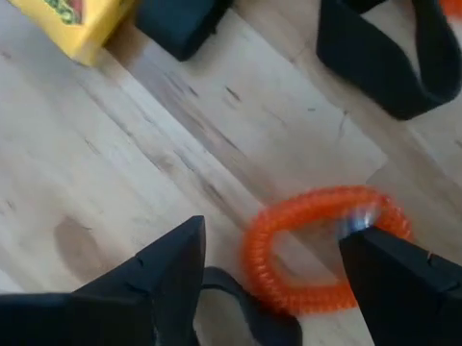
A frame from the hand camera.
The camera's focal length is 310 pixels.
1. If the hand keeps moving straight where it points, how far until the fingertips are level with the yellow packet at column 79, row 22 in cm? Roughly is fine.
Around 2 cm
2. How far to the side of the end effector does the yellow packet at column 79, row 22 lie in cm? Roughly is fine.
Left: 7 cm
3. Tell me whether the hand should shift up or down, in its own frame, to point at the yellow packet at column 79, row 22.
Up
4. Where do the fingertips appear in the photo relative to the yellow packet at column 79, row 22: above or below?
Below
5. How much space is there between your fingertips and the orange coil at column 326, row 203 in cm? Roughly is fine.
Around 2 cm
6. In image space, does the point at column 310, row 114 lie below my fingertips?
No
